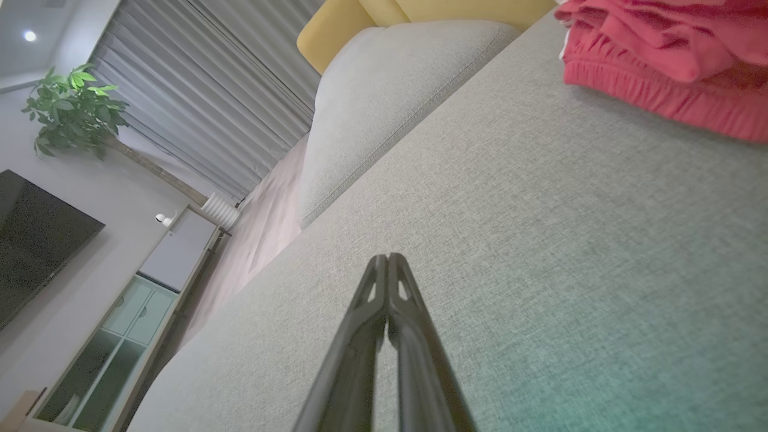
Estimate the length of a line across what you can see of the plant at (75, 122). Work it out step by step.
True size ≈ 65.1 cm
Opposite edges: (68, 73), (80, 150)
Size in pixels = sqrt((80 - 68)^2 + (150 - 73)^2) = 78 px
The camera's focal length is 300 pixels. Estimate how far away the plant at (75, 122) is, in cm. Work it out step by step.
Depth = focal length * true size / size in pixels = 300 * 65.1 / 78 = 250.4 cm
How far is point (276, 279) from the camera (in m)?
0.351
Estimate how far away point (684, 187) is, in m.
0.116
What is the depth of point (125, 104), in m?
2.659
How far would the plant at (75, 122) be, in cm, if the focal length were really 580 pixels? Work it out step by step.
Depth = focal length * true size / size in pixels = 580 * 65.1 / 78 = 484.1 cm
